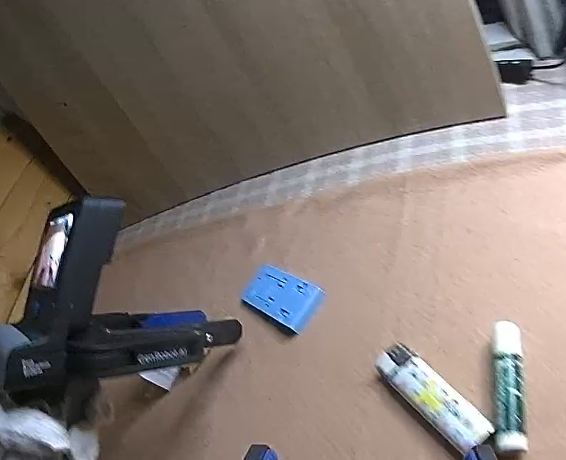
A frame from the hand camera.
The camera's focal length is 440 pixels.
Estimate depth: the surface at x=412, y=440.

Looking through the camera, the surface at x=412, y=440 is about 0.217 m away.

How far from the camera would you say the surface at x=22, y=291 is?

The distance between the lens and the surface at x=22, y=291 is 0.571 m.

Which is further into the scene, the surface at x=516, y=33 or the surface at x=551, y=175?

Measured from the camera, the farther of the surface at x=516, y=33 and the surface at x=551, y=175 is the surface at x=516, y=33.

Who is nearer to the camera, the surface at x=519, y=458 or the surface at x=342, y=0?

Of the two, the surface at x=519, y=458 and the surface at x=342, y=0, the one nearest the camera is the surface at x=519, y=458.

